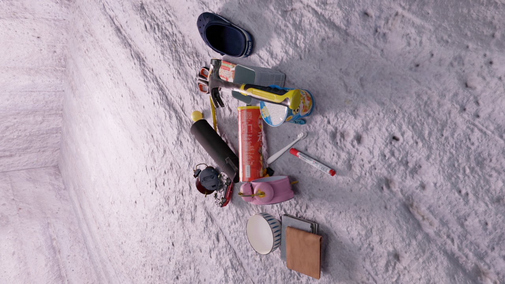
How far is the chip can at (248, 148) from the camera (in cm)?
103.1
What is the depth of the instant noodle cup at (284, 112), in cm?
88.1
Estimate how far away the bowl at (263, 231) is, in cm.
103.0
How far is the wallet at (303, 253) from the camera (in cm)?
91.6
